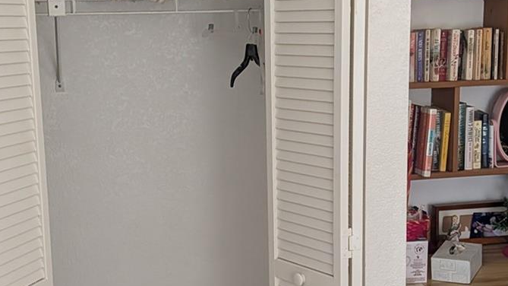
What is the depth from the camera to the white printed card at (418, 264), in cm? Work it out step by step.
Opposite edges: (417, 240), (417, 284)
True size parallel to the image plane ≈ 14.4 cm
Apparent size = 284 - 240 = 44 px
Focal length ≈ 840 px
Distance = focal length × true size / apparent size = 840 × 14.4 / 44 = 274.9 cm
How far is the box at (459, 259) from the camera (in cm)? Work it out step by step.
Opposite edges: (430, 262), (482, 262)
True size parallel to the image plane ≈ 17.5 cm
Apparent size = 482 - 430 = 52 px
Distance = focal length × true size / apparent size = 840 × 17.5 / 52 = 282.7 cm
